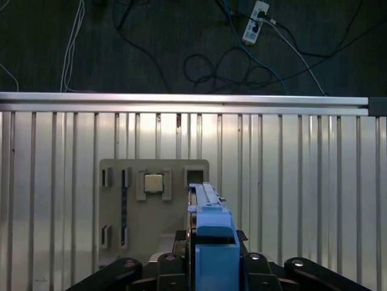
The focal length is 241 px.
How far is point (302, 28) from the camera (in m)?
1.34
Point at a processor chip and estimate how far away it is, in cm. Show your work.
Position in the image: (152, 181)
Edge pixels: (153, 173), (153, 193)
Size in the image = 193 - 173 = 20 px
Actual size: about 3.6 cm
Depth = focal length * actual size / size in the image = 241 * 3.6 / 20 = 43.4 cm
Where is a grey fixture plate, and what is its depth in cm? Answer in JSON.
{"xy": [115, 205], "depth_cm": 44.9}
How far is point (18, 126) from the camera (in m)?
0.46
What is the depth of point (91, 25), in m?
1.31
